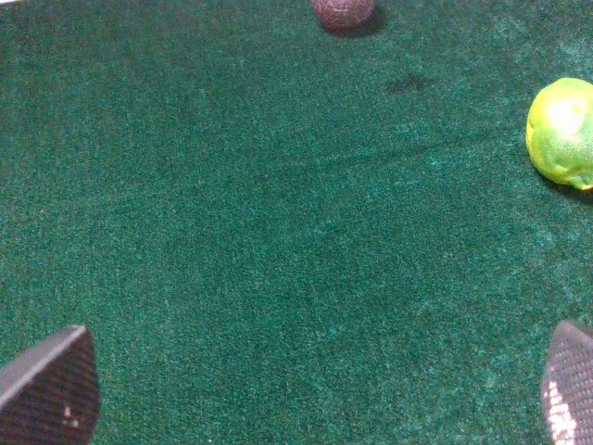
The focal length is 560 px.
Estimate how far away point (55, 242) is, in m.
0.421
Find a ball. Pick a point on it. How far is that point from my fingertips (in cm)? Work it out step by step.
Where the fingertips would meet: pixel (317, 363), depth: about 12.4 cm
Ball: pixel (338, 16), depth: about 52.9 cm
Forward = object depth - fingertip depth = 52.9 - 12.4 = 40.5 cm
Right of the fingertips: about 3.1 cm
Down from the fingertips: about -22.6 cm
Distance = sqrt(forward^2 + right^2 + down^2) = sqrt(40.5^2 + 3.1^2 + (-22.6)^2) = 46.5 cm
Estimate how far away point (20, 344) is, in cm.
37.9
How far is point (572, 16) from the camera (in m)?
0.543
